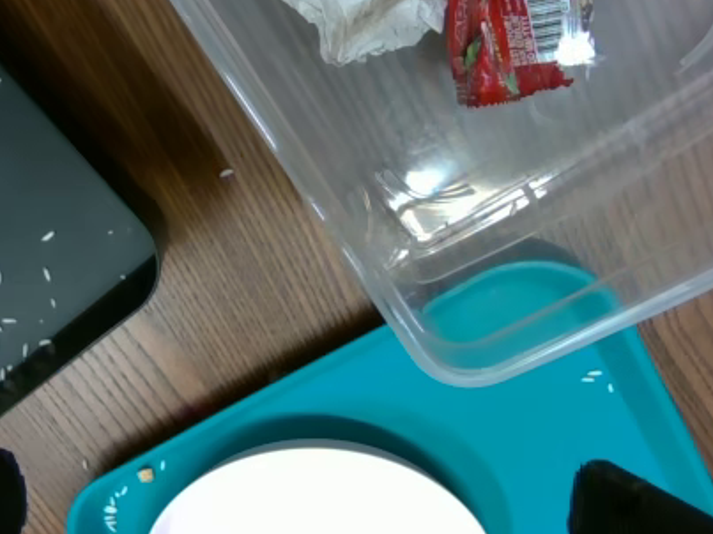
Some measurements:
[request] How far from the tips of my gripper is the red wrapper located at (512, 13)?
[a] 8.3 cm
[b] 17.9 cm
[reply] [b]
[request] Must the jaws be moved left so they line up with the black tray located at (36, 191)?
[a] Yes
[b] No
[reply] [a]
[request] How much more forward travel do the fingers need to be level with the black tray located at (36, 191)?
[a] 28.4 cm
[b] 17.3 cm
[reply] [b]
